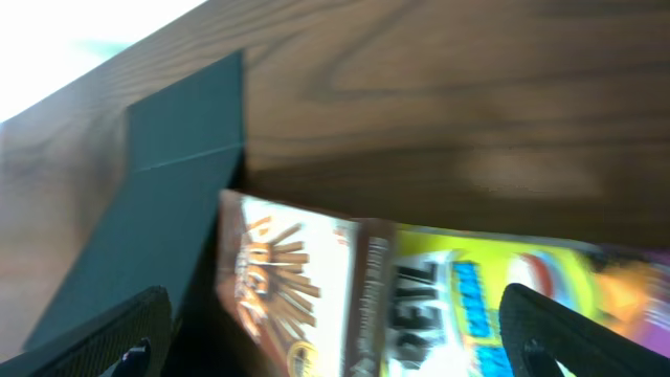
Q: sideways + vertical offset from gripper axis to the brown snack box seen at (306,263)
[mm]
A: Left by 12 mm, down by 25 mm
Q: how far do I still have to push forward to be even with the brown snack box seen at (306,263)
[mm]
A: 55 mm
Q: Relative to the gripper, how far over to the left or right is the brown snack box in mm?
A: Left by 12 mm
